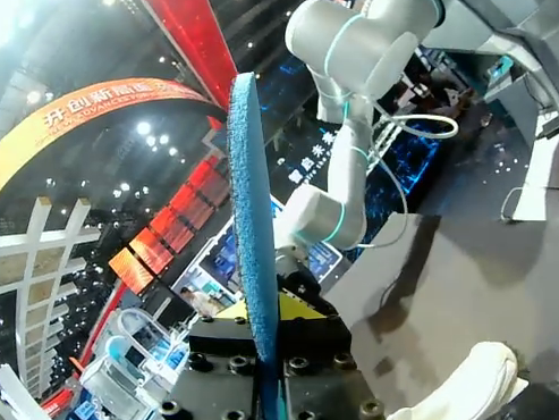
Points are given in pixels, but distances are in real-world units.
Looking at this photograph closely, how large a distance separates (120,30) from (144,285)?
19.735 ft

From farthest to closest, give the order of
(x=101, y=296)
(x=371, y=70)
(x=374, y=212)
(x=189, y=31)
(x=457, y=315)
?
1. (x=101, y=296)
2. (x=189, y=31)
3. (x=374, y=212)
4. (x=457, y=315)
5. (x=371, y=70)

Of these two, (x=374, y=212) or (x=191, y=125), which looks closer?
(x=374, y=212)

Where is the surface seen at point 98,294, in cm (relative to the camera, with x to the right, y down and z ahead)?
(-558.6, 262.2, 549.5)

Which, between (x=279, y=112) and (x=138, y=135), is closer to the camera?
(x=279, y=112)

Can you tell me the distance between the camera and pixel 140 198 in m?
5.824

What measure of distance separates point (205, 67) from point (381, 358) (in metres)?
5.083

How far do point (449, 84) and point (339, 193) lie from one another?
3.569m

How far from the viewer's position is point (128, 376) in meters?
3.666

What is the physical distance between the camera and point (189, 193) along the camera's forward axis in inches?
236.72

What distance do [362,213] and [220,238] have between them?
18.875 feet

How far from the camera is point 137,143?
459.2cm

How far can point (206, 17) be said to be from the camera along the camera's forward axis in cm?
310.9

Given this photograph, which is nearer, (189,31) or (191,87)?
(189,31)

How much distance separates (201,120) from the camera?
563.7 centimetres

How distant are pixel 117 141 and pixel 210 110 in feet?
7.961

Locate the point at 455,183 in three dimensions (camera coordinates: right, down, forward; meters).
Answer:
(1.668, -0.247, 1.825)

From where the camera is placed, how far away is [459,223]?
488 mm

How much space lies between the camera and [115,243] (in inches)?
224.92

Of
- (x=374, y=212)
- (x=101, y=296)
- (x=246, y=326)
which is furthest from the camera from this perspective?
(x=101, y=296)

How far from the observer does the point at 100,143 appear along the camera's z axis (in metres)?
3.727

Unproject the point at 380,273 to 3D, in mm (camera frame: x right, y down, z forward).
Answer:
(325, 204, 709)

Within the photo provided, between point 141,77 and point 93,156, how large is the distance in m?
1.876
